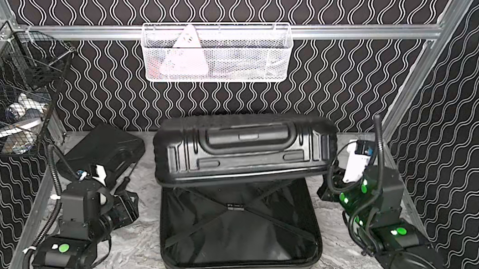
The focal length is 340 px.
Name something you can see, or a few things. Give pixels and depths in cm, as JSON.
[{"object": "white triangular card", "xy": [185, 57], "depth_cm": 90.4}, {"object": "silver items in basket", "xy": [23, 117], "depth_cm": 86.8}, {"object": "black wire basket", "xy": [7, 109], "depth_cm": 85.4}]
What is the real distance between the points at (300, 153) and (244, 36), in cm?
43.1
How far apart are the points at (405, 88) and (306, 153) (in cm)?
63.6
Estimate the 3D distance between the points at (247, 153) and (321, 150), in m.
0.152
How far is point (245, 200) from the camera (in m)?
1.018
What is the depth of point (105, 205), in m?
0.659
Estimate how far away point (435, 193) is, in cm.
97.8
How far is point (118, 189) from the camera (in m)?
1.059
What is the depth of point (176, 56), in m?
0.904
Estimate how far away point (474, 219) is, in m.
0.830
